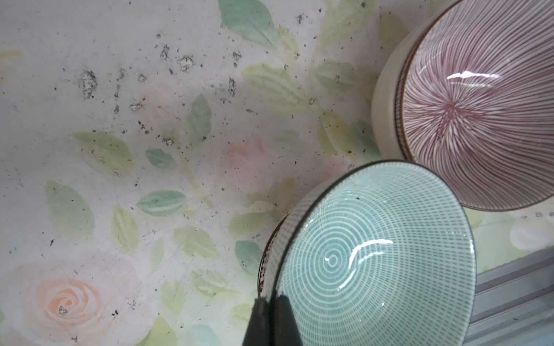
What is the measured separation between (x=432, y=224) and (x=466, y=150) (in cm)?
8.3

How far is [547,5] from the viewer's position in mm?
134

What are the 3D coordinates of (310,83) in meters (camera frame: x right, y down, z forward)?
(0.026, -0.066, 0.199)

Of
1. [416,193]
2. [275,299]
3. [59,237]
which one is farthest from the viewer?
[59,237]

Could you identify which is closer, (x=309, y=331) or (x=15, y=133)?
(x=309, y=331)

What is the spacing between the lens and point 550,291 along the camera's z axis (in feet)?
0.871

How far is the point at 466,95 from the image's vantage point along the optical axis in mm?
181

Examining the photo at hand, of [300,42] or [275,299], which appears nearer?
[275,299]

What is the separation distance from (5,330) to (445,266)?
31.4 cm

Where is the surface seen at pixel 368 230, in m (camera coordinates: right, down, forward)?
(0.054, 0.032, 0.148)

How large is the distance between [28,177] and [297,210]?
0.203 m

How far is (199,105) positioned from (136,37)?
2.39 inches

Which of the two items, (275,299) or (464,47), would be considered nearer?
(275,299)

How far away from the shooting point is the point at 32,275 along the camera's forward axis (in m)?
0.189

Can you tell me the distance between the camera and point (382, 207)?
14.1cm

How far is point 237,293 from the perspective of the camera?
215mm

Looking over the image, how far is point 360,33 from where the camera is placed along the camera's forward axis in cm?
19.9

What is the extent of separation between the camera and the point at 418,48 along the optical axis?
13.4 cm

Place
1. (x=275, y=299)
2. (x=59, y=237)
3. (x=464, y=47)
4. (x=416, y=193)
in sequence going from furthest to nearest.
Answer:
1. (x=59, y=237)
2. (x=464, y=47)
3. (x=416, y=193)
4. (x=275, y=299)

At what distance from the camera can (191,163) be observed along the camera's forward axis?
0.194 meters

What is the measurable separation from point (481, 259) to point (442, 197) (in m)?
0.181

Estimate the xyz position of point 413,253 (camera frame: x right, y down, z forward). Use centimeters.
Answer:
(7.8, 4.3, 14.4)

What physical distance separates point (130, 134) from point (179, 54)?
6.6cm
